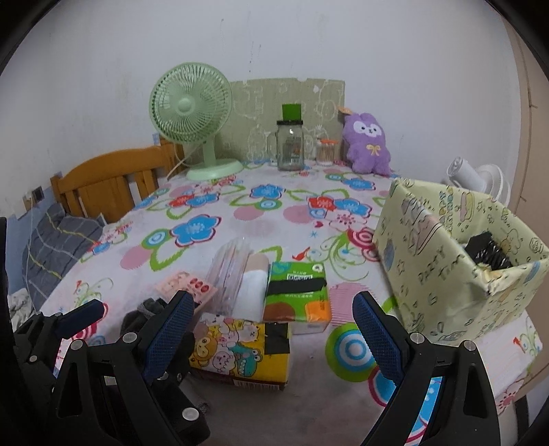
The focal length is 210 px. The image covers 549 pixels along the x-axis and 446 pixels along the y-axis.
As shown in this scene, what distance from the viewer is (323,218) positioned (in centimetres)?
32.9

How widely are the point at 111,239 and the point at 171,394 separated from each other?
1.157ft

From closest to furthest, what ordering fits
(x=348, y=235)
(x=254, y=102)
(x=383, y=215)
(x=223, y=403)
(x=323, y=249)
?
(x=223, y=403)
(x=383, y=215)
(x=323, y=249)
(x=348, y=235)
(x=254, y=102)

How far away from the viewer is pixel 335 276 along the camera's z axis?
21.9cm

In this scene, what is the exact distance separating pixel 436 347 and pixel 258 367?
4.10 inches

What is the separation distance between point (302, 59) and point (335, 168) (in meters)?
0.376

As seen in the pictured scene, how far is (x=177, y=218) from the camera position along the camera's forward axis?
14.12 inches

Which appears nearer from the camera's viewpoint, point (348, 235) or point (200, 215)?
point (348, 235)

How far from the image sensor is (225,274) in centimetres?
19.7

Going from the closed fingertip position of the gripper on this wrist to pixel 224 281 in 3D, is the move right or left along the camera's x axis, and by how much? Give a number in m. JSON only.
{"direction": "left", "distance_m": 0.045}

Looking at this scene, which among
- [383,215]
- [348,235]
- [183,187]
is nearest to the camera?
[383,215]

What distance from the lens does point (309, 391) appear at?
0.394ft

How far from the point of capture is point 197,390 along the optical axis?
0.391 ft

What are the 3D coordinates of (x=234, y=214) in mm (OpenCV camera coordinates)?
(-64, -36, 354)

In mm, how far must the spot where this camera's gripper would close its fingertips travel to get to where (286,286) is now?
54

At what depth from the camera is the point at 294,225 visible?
1.036ft

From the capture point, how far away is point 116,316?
174 mm

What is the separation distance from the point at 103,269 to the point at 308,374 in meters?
0.305

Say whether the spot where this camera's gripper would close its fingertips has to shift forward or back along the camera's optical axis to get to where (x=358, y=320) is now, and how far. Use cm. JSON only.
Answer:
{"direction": "back", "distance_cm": 2.5}

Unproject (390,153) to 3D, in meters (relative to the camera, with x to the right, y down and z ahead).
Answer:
(0.419, -0.291, 0.625)

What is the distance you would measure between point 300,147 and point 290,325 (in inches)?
18.93

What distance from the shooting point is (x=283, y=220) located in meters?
0.329

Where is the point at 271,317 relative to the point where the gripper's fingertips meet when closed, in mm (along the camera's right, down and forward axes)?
(-2, 27, 26)

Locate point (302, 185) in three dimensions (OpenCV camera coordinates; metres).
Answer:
(0.067, -0.112, 0.461)

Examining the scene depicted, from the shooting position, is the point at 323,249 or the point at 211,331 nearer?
the point at 211,331

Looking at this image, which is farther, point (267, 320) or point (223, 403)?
point (267, 320)

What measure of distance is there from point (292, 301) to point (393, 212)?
0.133 metres
